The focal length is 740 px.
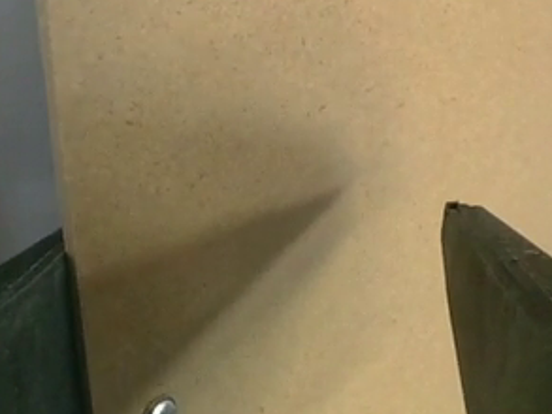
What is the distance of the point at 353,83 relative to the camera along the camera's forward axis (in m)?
0.16

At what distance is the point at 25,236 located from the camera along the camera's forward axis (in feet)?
0.55

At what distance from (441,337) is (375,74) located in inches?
4.17

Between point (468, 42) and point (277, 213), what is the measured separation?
7.7cm

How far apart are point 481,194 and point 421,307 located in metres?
0.04

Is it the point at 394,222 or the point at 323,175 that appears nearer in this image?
the point at 323,175

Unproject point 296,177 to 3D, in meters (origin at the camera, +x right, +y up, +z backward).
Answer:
(0.005, 0.006, -0.156)

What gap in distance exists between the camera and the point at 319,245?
6.70 inches

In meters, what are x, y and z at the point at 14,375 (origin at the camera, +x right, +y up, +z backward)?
(-0.032, -0.021, -0.095)

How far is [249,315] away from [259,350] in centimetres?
1.1

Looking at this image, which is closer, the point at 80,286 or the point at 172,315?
the point at 80,286

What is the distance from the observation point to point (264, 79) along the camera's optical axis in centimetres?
14.0

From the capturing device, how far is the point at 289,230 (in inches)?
6.30

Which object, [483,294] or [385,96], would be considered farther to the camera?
[385,96]

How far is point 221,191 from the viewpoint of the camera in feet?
0.46

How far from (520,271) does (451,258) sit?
0.125ft

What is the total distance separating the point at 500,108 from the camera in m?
0.22

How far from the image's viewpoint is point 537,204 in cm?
26.2

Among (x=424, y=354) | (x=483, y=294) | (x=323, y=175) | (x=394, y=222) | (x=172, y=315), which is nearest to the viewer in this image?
(x=483, y=294)

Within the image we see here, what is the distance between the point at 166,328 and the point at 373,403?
0.10 m

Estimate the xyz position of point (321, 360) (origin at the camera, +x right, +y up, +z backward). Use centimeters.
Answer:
(1.1, -3.7, -18.6)

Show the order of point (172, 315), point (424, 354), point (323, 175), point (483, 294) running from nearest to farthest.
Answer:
1. point (483, 294)
2. point (172, 315)
3. point (323, 175)
4. point (424, 354)

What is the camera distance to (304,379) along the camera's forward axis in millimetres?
183
